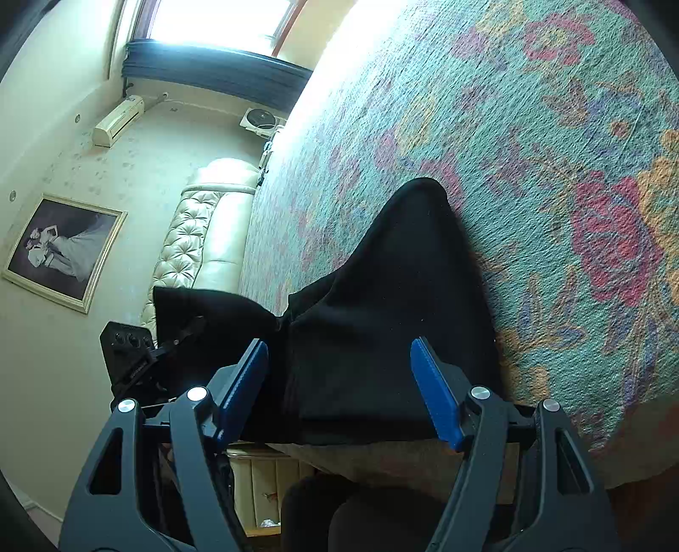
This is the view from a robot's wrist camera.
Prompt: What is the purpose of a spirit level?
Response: A spirit level is used to check whether a surface is perfectly horizontal or vertical.

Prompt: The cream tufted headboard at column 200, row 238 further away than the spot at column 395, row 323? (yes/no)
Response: Yes

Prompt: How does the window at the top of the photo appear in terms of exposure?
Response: The window appears overexposed, with its glass washed out to a bright white.

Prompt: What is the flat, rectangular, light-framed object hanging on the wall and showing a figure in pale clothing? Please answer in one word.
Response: Picture

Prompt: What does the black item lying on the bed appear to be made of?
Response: It appears to be made of soft woven or knitted fabric.

